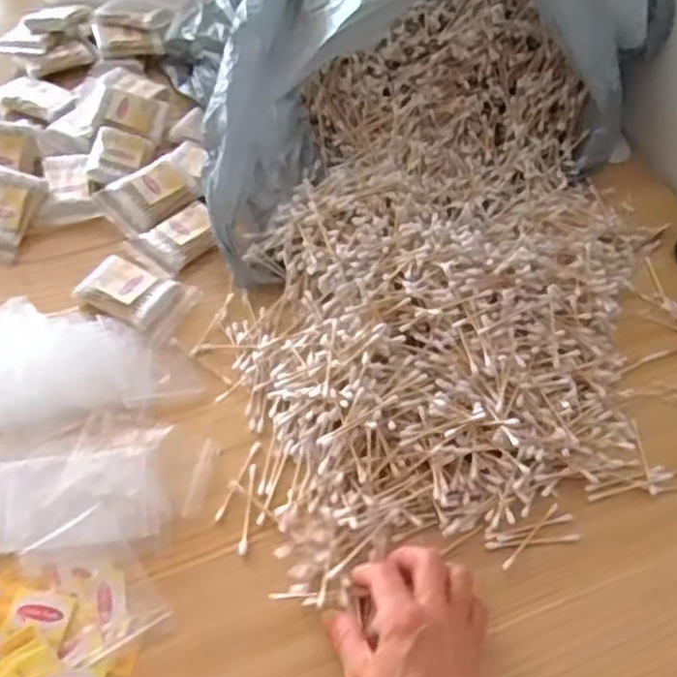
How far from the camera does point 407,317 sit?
58.5 centimetres

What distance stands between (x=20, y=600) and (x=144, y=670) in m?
0.09

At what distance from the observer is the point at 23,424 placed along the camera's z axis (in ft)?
1.75

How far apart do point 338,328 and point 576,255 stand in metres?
0.23

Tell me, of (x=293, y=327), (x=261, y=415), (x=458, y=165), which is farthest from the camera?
(x=458, y=165)

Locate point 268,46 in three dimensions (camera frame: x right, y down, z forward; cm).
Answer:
(-6.5, -27.1, 69.1)

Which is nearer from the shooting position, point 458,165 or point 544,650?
point 544,650

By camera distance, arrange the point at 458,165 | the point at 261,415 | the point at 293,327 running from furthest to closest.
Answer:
the point at 458,165
the point at 293,327
the point at 261,415

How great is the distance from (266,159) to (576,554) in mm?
414

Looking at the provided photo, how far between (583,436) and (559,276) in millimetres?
143

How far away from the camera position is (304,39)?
0.70m

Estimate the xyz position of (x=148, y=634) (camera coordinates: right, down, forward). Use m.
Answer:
(-0.122, 0.191, 0.472)

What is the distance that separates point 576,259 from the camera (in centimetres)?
64.6

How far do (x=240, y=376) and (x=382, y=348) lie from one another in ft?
0.38

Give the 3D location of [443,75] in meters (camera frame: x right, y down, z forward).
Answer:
(0.109, -0.274, 0.767)

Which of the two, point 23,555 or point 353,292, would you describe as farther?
point 353,292

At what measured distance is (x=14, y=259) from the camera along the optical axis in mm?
656

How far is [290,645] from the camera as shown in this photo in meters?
0.47

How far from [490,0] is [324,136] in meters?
0.22

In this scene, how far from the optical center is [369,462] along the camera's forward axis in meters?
0.53

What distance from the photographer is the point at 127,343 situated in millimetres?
588

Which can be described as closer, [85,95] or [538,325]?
[538,325]

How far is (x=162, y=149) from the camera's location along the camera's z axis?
0.76 meters
